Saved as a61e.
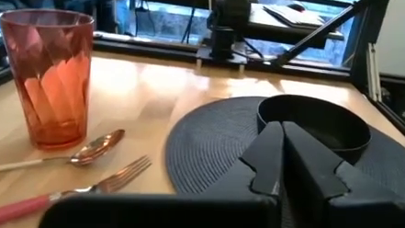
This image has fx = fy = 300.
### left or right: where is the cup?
left

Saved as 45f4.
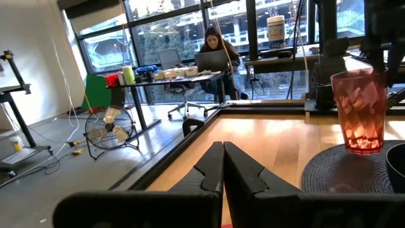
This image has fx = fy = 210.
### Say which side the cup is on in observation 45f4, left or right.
right

